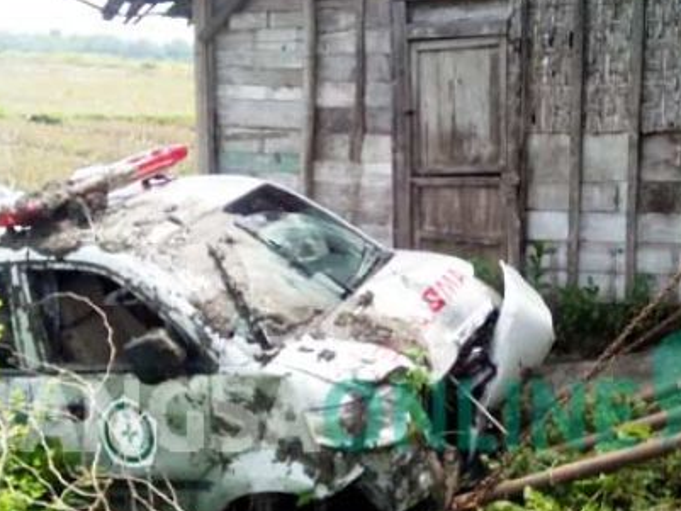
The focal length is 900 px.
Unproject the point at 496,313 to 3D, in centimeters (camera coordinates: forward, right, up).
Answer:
(484, 85, -31)

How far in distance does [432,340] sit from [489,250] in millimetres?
3632

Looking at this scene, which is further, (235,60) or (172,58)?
(172,58)

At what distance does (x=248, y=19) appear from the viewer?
8.23 metres

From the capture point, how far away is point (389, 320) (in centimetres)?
416

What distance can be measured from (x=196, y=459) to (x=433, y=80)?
4701 millimetres

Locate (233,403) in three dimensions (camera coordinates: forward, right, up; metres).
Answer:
(3.76, -0.44, -0.61)

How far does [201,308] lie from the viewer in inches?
155

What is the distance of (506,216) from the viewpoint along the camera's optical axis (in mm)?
7569

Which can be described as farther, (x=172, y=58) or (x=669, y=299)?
(x=172, y=58)

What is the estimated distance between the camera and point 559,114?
730cm

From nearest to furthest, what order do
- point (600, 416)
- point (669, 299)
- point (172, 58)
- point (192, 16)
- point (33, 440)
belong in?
point (33, 440) → point (600, 416) → point (669, 299) → point (192, 16) → point (172, 58)

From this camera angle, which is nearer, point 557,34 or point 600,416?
point 600,416

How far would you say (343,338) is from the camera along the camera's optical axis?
3.98 metres

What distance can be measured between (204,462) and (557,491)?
1.60 m

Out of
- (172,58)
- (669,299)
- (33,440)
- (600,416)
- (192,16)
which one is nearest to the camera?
(33,440)

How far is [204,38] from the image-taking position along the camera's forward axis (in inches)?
329

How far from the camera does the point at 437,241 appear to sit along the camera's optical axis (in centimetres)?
790

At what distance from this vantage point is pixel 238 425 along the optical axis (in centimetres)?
377

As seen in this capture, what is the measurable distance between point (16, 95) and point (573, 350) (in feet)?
38.5

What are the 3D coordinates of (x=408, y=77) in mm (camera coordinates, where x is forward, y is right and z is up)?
(7736, 584, 1525)

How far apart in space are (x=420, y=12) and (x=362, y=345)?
14.7ft

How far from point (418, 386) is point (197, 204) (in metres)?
1.61
